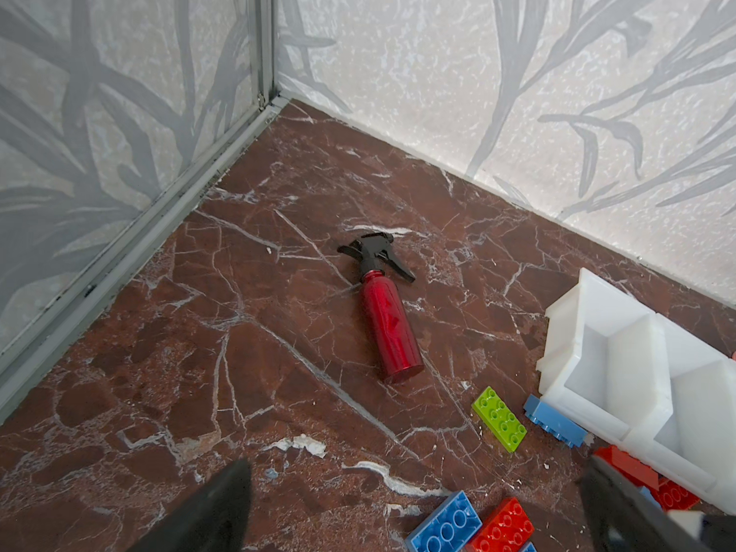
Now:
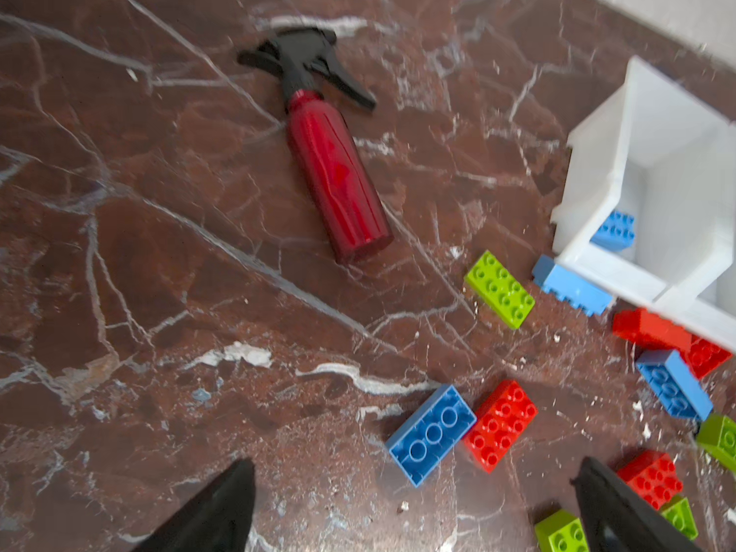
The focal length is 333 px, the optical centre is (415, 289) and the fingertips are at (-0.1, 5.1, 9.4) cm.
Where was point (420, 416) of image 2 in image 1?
[435, 516]
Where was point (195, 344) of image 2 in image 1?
[274, 432]
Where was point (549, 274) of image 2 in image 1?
[535, 408]
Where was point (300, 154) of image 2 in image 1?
[367, 307]
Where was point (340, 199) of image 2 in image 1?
[391, 338]
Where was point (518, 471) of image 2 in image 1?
out of view
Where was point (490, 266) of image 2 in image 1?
[491, 398]
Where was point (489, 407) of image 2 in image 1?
[492, 517]
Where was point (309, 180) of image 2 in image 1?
[371, 324]
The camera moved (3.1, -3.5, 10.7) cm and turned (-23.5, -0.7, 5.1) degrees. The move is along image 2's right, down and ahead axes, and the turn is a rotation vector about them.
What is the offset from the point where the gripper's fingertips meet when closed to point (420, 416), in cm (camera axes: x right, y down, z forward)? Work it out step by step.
Match in image 1: (435, 516)
Lens distortion: small, but non-square pixels can throw off triangulation
Depth by eye ~ 24.2 cm
Right of the camera ~ 0.4 cm
Down from the camera ~ 8.7 cm
From the fingertips = (right, down, depth) - fingertips = (0.4, 8.7, 24.2) - (-0.1, 5.1, 9.4) = (0.5, 3.6, 14.8) cm
Is that point where the fingertips would close? no
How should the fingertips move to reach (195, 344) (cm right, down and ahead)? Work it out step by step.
Match in image 1: (274, 432)
Lens distortion: small
Corrected for the turn = (274, 432) rotated by (23.5, 0.7, -5.1) degrees = (297, 298)
Disparity in x = 297 - 195 = 102 px
Pixels from centre = 297 - 415 = -118 px
Depth = (focal length * move right - pixels from centre * move ahead) / disparity = (333 * 3.1 - (-118) * 10.7) / 102 = (1032.3 - (-1262.6)) / 102 = 2294.9 / 102 = 22.5 cm
Right of the camera ~ -14.9 cm
Down from the camera ~ 3.5 cm
From the fingertips = (right, down, depth) - fingertips = (-14.9, 3.5, 22.5) - (-0.1, 5.1, 9.4) = (-14.8, -1.6, 13.1) cm
Is that point where the fingertips would close? no
